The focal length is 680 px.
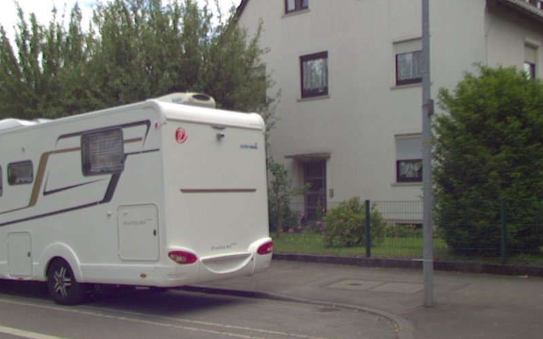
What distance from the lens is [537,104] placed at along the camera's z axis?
1276cm

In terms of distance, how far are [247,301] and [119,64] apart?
9.87 meters

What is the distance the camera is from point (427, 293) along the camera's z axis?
10064mm

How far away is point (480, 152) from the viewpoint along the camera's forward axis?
487 inches

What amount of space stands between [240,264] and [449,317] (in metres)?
2.92

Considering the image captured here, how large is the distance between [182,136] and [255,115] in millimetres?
1801

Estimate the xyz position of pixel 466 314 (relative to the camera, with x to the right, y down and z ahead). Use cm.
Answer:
(236, 173, 853)

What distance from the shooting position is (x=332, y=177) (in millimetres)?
21944

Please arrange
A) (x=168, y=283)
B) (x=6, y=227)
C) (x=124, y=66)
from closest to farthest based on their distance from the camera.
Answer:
(x=168, y=283)
(x=6, y=227)
(x=124, y=66)

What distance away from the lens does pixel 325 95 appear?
2232 cm

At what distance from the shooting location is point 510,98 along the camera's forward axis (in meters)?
12.3

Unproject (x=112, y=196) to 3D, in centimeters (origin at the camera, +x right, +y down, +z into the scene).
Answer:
(-220, 36, 918)

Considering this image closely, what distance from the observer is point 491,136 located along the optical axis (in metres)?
12.4

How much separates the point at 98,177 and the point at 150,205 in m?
1.11

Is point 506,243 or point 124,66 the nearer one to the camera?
point 506,243

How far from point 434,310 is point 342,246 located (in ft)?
22.5

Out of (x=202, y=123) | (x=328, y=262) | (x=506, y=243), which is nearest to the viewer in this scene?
(x=202, y=123)

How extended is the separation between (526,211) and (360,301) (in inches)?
154

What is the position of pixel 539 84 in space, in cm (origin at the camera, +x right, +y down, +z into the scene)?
(458, -141, 1240)

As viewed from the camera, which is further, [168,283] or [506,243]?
[506,243]

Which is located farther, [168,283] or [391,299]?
[391,299]

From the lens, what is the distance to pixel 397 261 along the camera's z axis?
12612mm

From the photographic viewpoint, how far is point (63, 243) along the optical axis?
386 inches
